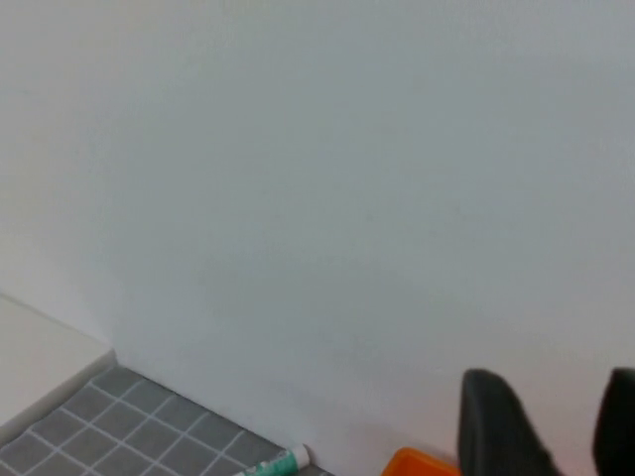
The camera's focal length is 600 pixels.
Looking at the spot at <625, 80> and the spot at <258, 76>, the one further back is the spot at <258, 76>.
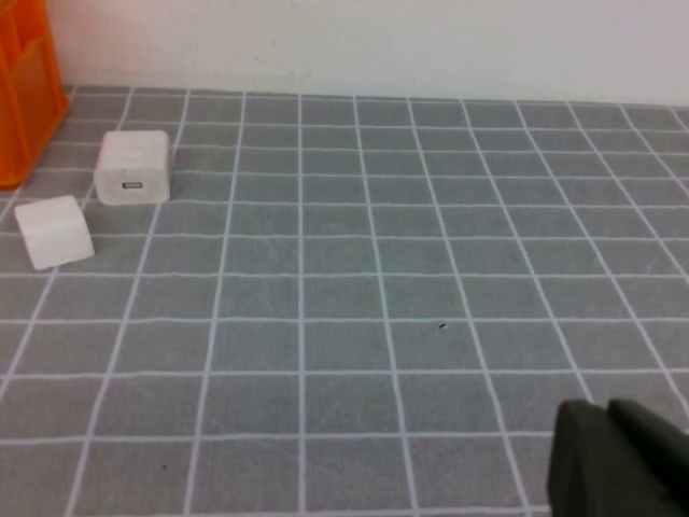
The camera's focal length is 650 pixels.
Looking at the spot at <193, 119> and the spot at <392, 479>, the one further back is the spot at <193, 119>.
